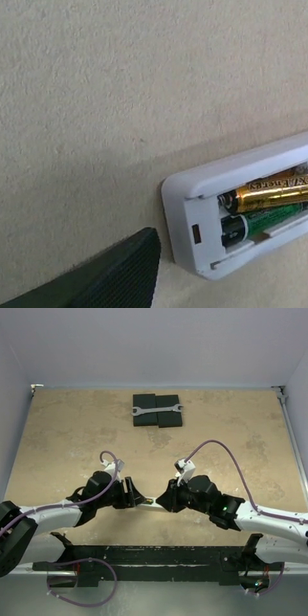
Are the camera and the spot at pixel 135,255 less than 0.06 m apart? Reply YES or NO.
NO
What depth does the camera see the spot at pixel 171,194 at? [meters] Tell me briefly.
Approximately 0.152 m.
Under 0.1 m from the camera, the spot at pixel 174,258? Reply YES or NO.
NO
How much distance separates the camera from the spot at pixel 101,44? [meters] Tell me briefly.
0.146 m or so.
